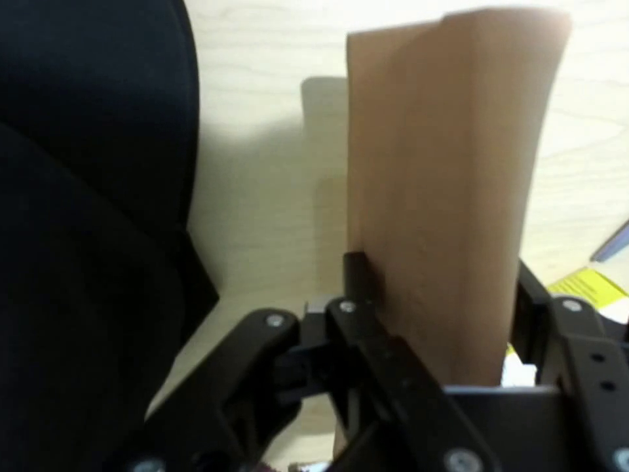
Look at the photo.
Query: What's the camera depth reading for the spot at [627, 246] (cm)? Just the number.
Result: 23.9
Query: What is the true 3D distance from the spot at [383, 417] to the spot at [627, 246] (cm)? Just the number.
Result: 21.7
Query: For the spot at [139, 202] and the spot at [10, 372], whose distance to the camera is larger?
Result: spot at [139, 202]
Query: I'd like to know which is nearer the camera: the spot at [401, 275] or the spot at [383, 417].
Result: spot at [383, 417]
Query: Can you tell how far the spot at [15, 312] is from the camera (cm)? Just the number.
Result: 14.5
